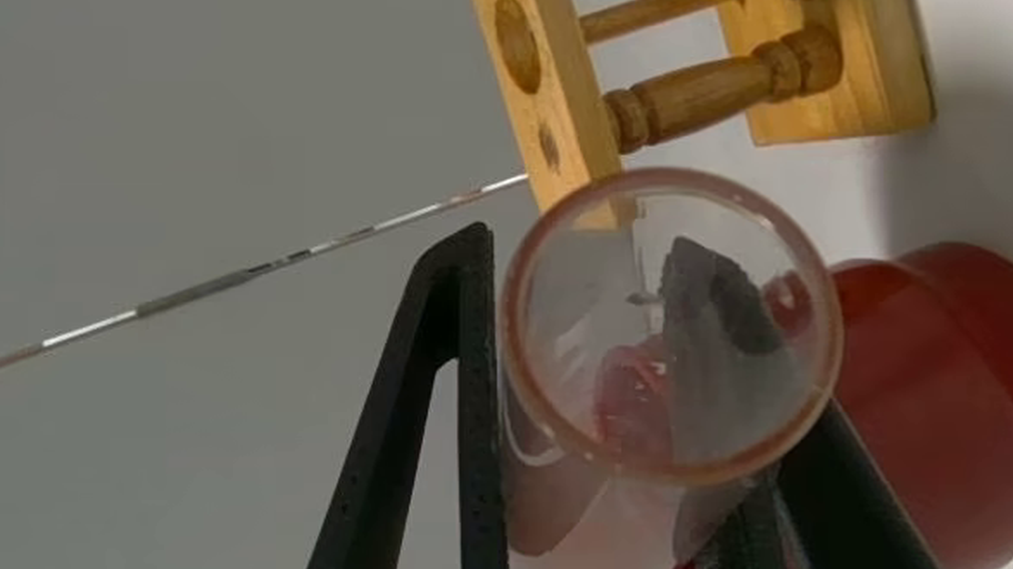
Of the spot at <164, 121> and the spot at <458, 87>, the spot at <164, 121> is higher.
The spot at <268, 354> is 15.6 centimetres above the tabletop.
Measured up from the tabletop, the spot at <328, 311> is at 12.8 centimetres.
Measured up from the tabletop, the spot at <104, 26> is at 17.1 centimetres.
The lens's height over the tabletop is 16.8 centimetres.
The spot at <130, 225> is 18.8 centimetres above the tabletop.
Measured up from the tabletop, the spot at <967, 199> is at 0.0 centimetres.
